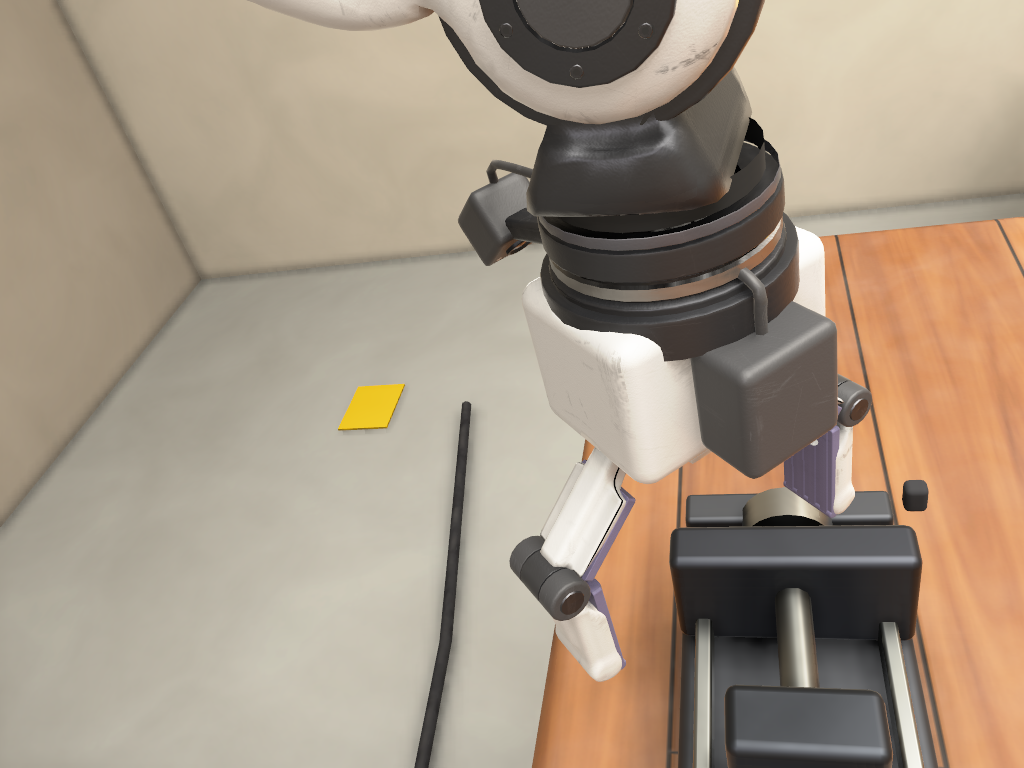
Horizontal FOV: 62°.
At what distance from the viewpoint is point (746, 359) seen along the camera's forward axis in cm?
20.8

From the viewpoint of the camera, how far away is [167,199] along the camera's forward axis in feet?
8.349

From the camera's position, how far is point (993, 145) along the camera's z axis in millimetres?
2025

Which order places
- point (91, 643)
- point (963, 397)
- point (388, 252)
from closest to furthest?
point (963, 397)
point (91, 643)
point (388, 252)

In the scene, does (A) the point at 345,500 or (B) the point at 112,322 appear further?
(B) the point at 112,322

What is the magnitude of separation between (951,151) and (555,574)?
2156 millimetres

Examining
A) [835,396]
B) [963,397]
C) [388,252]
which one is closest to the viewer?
[835,396]

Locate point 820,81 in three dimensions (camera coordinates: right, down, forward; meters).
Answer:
(0.718, -0.704, 2.001)

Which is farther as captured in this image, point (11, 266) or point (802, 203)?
point (802, 203)

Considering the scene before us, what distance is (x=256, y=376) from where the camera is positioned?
220.8 cm

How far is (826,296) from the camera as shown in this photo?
65.5 cm

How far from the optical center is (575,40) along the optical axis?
0.550 feet

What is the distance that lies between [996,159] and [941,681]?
2.011m

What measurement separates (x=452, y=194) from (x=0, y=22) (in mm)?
1147

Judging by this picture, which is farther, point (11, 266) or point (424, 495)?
point (11, 266)

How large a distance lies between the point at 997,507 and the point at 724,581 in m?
0.185

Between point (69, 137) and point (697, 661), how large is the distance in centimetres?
232.4

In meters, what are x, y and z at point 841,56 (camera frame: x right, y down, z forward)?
(0.750, -0.746, 1.958)

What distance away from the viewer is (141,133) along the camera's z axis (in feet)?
7.923

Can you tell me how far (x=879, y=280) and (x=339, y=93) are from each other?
186.3cm

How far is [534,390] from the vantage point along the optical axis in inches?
75.22

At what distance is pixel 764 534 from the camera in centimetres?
40.1

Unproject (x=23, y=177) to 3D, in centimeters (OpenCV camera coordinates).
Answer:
(-117.7, -49.8, 207.3)
